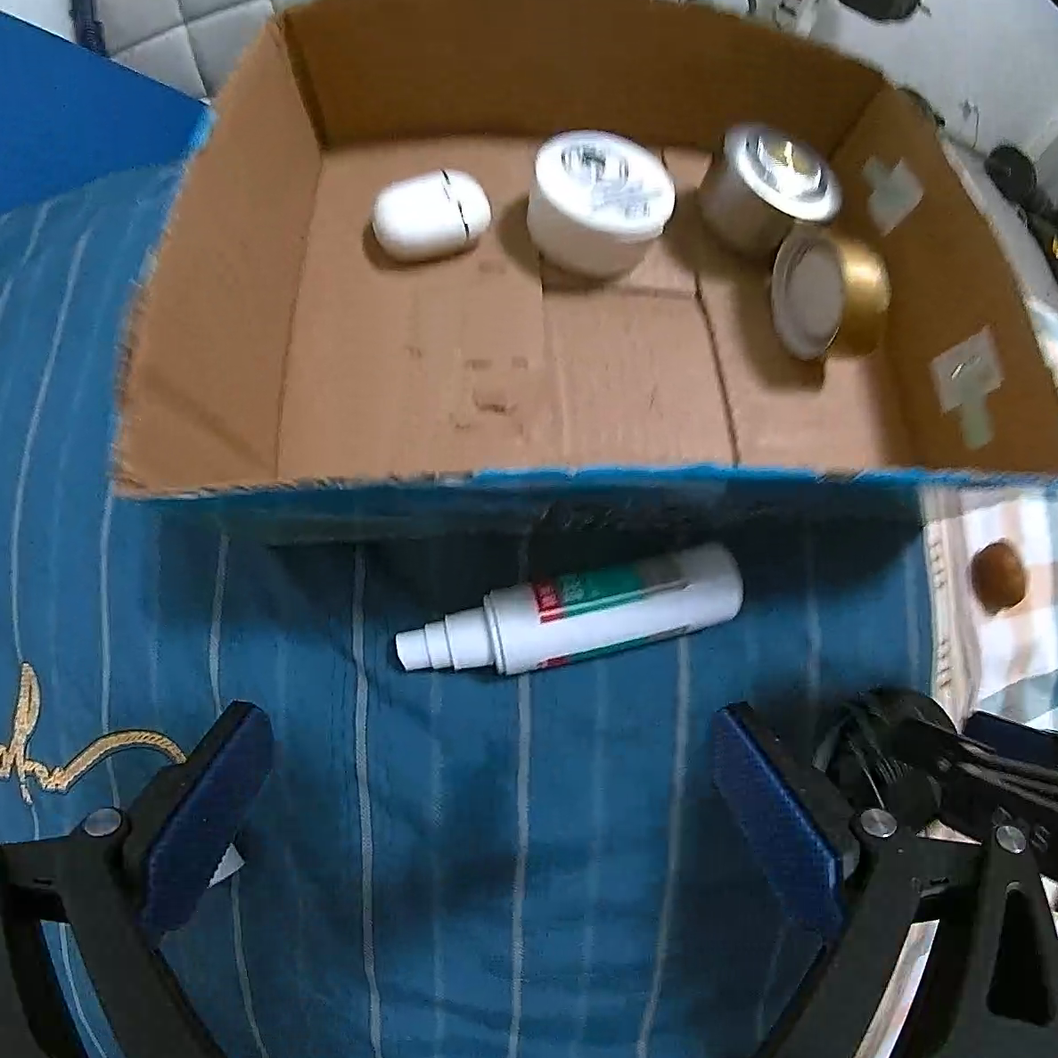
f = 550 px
To get the white case @ [430, 213] to the position of the gold tin @ [835, 295], move it in camera terms 16.8 cm to the right, 4.4 cm down and 3.6 cm back.
Horizontal move in the image needed to bring the cardboard box @ [215, 343] to the white jar: right.
Relative to the gold tin @ [835, 295], the white tube @ [572, 619] is, in the camera's directions, 11.3 cm to the left, 12.8 cm down and 1.4 cm forward.
